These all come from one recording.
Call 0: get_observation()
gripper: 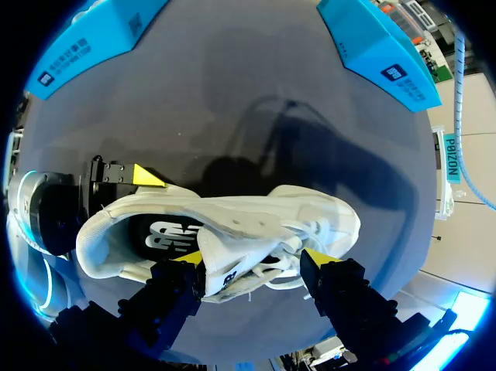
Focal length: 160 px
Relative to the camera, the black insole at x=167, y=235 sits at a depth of 13.7 centimeters.
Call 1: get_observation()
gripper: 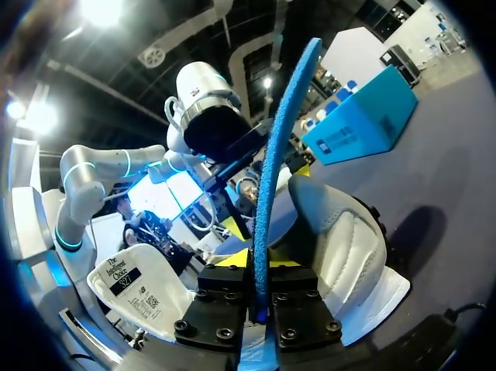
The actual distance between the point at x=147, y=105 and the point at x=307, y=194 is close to 553.4 centimeters.
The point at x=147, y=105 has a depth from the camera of 361.2 centimeters.
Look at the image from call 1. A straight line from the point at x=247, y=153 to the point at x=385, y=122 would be 30.9 centimeters long.
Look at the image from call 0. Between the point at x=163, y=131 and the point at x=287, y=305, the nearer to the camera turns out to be the point at x=163, y=131.
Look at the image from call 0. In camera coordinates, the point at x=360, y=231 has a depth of 24.9 centimeters.
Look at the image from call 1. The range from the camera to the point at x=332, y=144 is 45.1 centimeters.
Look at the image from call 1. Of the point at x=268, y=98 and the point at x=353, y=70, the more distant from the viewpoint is the point at x=268, y=98.
